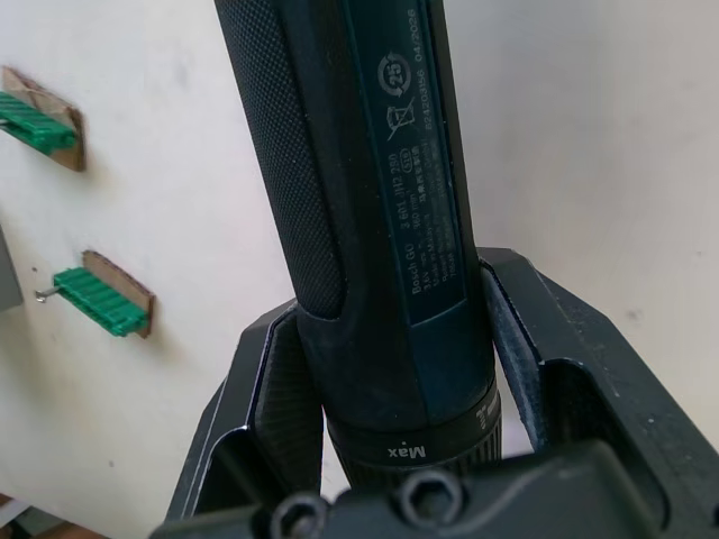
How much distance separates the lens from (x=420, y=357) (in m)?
0.073

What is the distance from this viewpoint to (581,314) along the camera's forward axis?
0.213ft

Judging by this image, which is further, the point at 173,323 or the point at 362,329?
the point at 173,323

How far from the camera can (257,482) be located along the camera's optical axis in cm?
6.4

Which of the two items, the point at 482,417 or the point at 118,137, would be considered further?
the point at 118,137

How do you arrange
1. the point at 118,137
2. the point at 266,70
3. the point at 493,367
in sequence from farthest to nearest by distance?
1. the point at 118,137
2. the point at 493,367
3. the point at 266,70

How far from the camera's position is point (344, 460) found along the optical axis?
0.281 ft

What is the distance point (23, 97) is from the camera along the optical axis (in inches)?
7.20

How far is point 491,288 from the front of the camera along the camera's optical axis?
75 mm

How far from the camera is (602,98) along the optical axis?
0.303 feet

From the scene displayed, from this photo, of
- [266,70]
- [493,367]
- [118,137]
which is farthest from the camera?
[118,137]

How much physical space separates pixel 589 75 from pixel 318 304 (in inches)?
2.97

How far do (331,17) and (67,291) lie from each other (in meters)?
0.189

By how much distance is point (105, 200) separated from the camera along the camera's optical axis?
0.177 metres

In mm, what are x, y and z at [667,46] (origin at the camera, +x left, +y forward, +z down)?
(-62, 87, -44)

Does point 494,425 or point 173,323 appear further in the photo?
point 173,323

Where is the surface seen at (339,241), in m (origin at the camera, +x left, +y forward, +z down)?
(0.003, 0.065, -0.004)

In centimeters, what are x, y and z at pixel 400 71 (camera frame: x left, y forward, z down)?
(-0.6, 6.0, -2.7)

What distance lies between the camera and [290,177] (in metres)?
0.064

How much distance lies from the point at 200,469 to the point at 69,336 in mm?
194

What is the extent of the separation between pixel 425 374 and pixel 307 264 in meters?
0.027
